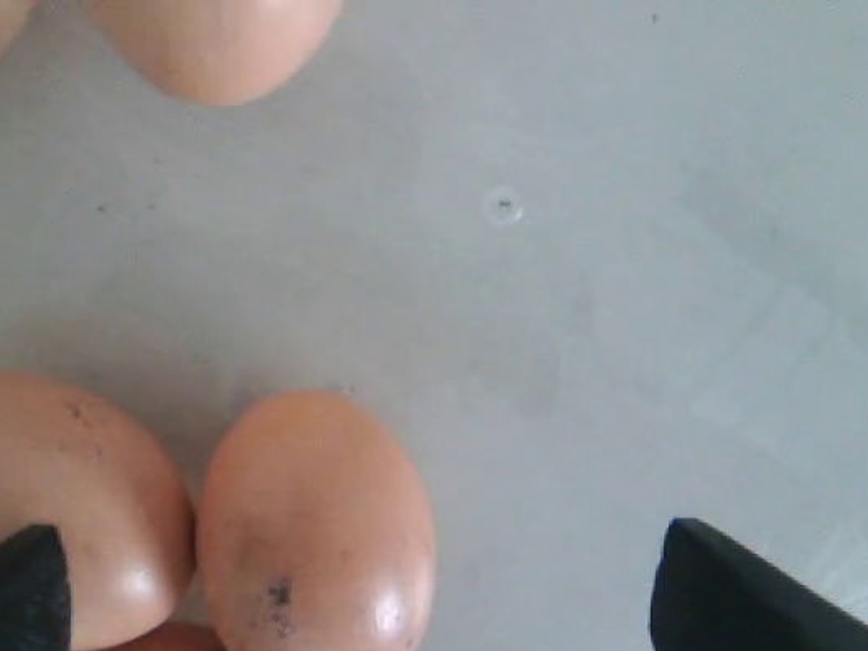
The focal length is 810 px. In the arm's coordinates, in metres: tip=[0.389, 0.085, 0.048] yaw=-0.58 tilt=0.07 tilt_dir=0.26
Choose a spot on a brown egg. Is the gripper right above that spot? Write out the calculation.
Brown egg: pixel (317, 531)
Where the gripper would land: (357, 561)
Error right in the image ≈ -0.006 m
Error up in the image ≈ 0.004 m
Image right, in the arm's axes = (cos(yaw), sin(yaw)) = (cos(-0.58), sin(-0.58)) = (0.836, -0.548)
Image up, in the arm's axes = (-sin(yaw), cos(yaw)) = (0.548, 0.836)
Move = error right × image right + error up × image up = -0.006 × (0.836, -0.548) + 0.004 × (0.548, 0.836) = (-0.003, 0.007) m
Goal = tip + move = (0.389, 0.085) + (-0.003, 0.007) = (0.386, 0.092) m
Length of the move = √((-0.003)² + 0.007²) = 0.008 m
Lined up (within 0.02 m)? 0.008 < 0.02, so yes
